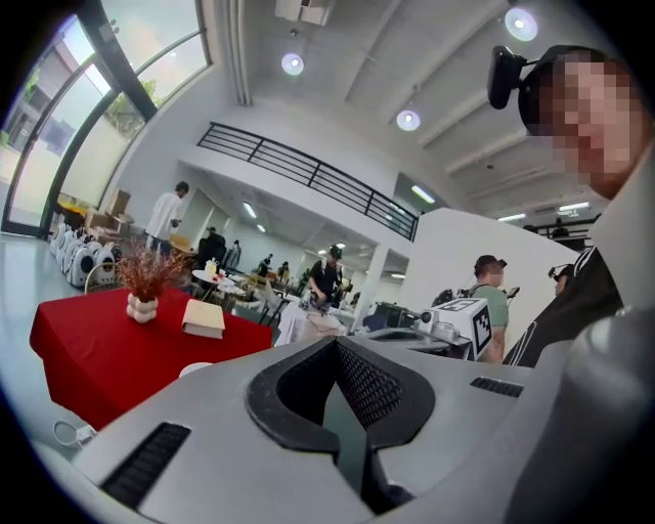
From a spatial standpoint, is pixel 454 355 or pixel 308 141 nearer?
pixel 454 355

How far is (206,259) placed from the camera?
2013 mm

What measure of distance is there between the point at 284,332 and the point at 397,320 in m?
2.200

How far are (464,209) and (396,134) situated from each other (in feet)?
12.538

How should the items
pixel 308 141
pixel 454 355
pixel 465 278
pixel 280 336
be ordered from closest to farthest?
pixel 454 355, pixel 280 336, pixel 465 278, pixel 308 141

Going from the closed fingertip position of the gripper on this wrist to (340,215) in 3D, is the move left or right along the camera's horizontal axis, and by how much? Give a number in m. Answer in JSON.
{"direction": "right", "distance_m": 0.186}

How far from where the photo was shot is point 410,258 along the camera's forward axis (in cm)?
381.9

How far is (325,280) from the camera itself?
2.200m

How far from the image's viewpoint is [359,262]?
6028 mm

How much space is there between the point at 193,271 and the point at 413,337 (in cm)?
201.7

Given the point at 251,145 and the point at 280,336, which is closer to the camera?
the point at 280,336

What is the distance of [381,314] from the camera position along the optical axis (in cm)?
296.0

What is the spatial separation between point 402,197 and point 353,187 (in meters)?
3.047

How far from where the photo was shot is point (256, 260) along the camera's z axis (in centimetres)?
588.7

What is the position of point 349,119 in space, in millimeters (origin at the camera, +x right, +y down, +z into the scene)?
(541, -4273, 3704)

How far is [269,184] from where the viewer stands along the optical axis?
9.642 feet

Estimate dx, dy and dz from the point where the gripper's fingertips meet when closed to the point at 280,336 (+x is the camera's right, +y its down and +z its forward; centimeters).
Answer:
(-51.6, 70.8, 132.1)

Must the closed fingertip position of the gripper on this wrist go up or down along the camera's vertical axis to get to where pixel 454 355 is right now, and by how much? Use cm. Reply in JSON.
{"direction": "down", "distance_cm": 6.3}

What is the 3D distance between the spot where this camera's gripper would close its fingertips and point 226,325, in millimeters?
744

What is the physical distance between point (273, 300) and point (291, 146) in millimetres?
3535

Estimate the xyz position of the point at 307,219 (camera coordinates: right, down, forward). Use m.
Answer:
(-0.670, -1.156, 4.235)

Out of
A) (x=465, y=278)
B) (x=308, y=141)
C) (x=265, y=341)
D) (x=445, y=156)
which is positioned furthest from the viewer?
(x=445, y=156)

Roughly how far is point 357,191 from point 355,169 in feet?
2.201

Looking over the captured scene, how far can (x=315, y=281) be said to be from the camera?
2190mm

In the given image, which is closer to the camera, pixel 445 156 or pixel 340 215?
pixel 340 215

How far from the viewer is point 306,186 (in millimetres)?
3166

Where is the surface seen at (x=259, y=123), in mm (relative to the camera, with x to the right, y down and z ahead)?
(-1860, -3556, 3012)
